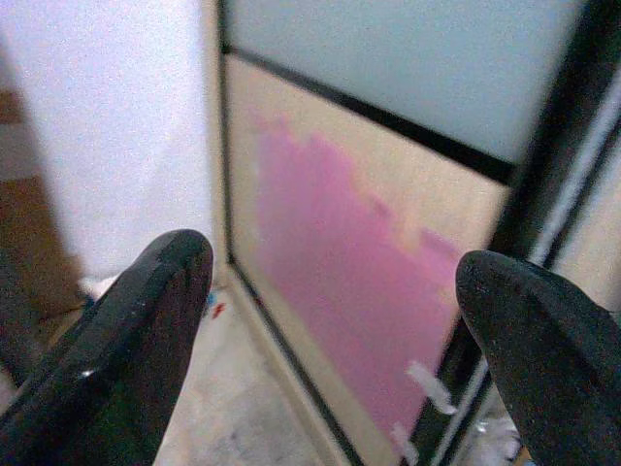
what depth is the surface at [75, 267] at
Approx. 97.6 centimetres.
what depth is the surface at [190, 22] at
Approx. 87.3 centimetres.
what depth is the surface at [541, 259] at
Approx. 33.5 centimetres.
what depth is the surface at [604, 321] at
Approx. 6.4 centimetres.
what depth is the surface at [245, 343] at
Approx. 101.8 centimetres.
